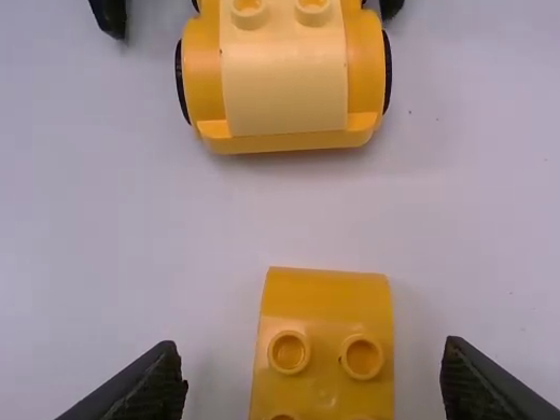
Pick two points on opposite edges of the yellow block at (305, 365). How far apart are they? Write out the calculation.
Real span ≈ 3.1 cm
Edge pixels: (254, 365), (393, 365)
Apparent span = 393 - 254 = 139 px
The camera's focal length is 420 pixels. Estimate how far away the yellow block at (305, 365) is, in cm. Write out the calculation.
Distance = focal length × real span / apparent span = 420 × 3.1 / 139 = 9.4 cm
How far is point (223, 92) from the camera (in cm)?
11.0
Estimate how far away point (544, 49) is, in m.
0.155
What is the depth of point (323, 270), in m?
0.114
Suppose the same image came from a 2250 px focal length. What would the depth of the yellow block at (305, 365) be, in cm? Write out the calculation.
Distance = focal length × real span / apparent span = 2250 × 3.1 / 139 = 50.2 cm
